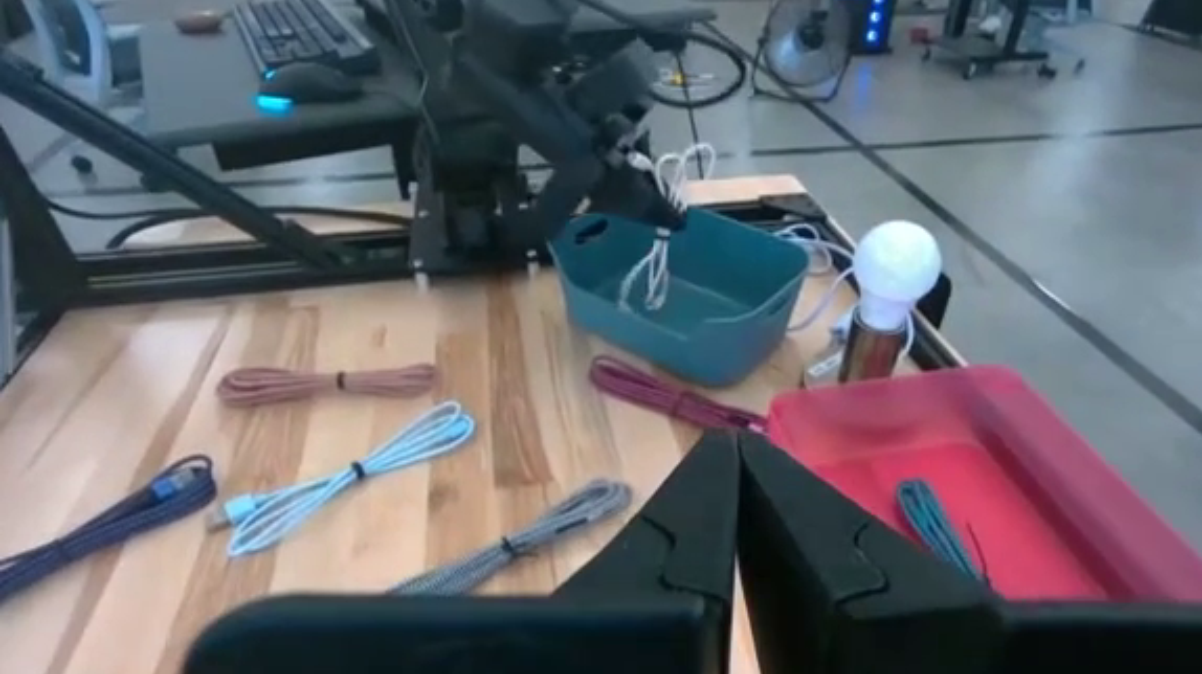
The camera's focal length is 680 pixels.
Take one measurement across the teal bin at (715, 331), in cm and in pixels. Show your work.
Actual span ≈ 21.3 cm
Opposite edges: (550, 244), (786, 326)
Apparent span = √((786 − 550)² + (326 − 244)²) = 250 px
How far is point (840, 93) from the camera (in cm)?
416.2
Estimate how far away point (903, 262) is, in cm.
45.6
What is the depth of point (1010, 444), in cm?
48.1
